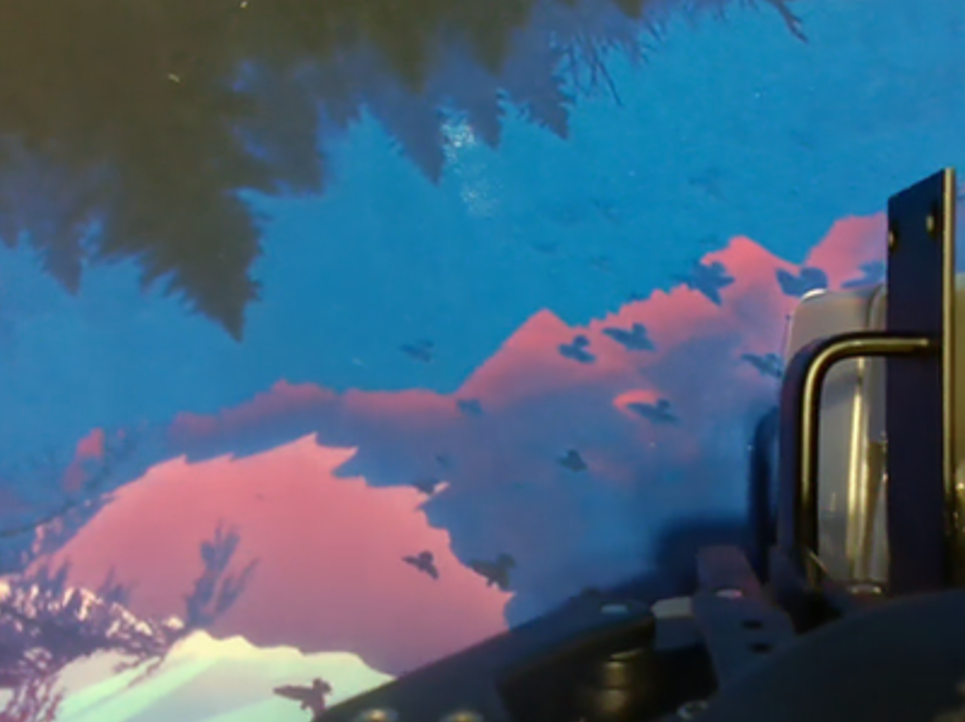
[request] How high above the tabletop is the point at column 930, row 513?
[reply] 167 mm.
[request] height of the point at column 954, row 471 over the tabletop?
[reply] 171 mm.
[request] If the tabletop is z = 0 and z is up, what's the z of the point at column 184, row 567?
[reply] 0 mm.
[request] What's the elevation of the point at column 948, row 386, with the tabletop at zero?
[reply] 173 mm.
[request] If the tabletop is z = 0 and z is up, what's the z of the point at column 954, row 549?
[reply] 173 mm.
